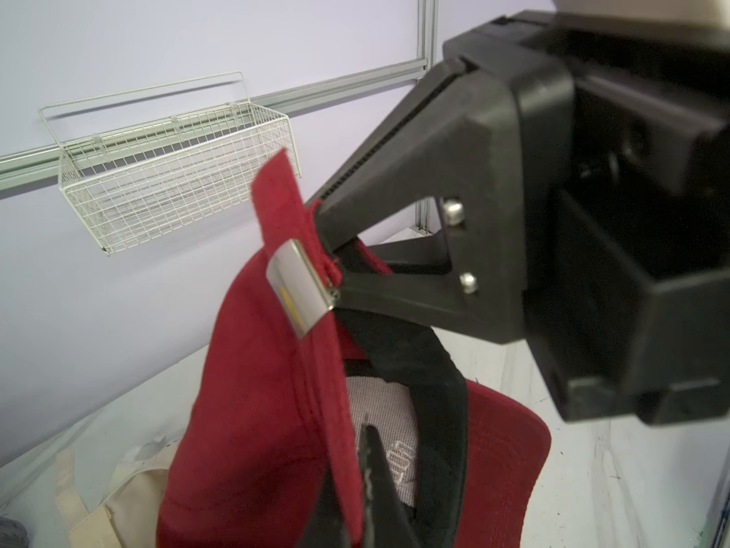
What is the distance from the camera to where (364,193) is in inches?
3.08

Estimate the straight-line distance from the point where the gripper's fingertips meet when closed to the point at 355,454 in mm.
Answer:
31

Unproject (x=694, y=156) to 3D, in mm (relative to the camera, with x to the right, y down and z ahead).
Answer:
(44, -15, 41)

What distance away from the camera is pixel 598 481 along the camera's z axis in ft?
1.336

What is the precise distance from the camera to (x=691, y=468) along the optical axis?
0.411 m

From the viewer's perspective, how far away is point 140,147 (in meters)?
0.446

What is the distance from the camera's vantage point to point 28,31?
0.341 m

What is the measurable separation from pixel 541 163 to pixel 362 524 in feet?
0.247

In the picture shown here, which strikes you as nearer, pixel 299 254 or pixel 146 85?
pixel 299 254

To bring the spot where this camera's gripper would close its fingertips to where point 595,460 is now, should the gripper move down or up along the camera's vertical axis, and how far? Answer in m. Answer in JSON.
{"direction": "down", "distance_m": 0.188}

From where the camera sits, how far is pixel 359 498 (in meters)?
0.066

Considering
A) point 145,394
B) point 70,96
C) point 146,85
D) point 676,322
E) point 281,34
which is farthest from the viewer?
point 145,394

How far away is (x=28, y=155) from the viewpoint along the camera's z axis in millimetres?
378

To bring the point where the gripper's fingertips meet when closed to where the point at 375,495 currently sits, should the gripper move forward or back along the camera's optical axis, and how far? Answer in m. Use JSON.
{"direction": "back", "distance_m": 0.028}

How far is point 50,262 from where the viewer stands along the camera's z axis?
0.449 m

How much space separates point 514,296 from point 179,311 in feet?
2.214

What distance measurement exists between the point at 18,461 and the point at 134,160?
0.491 meters

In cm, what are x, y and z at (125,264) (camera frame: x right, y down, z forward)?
(-40.6, -1.6, 51.3)

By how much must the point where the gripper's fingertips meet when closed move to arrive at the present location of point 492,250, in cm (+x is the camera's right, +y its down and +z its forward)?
(3.1, -5.5, -2.4)

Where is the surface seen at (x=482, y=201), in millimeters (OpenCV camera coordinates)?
(25, -15, 66)

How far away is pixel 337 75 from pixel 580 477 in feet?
2.404

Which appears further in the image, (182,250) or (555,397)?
(182,250)

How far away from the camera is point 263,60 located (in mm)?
507

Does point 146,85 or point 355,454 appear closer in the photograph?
point 355,454

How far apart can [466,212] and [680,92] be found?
36 millimetres

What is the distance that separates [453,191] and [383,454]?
2.53 inches

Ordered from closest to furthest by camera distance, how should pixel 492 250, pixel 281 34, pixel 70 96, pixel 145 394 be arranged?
pixel 492 250 < pixel 70 96 < pixel 281 34 < pixel 145 394
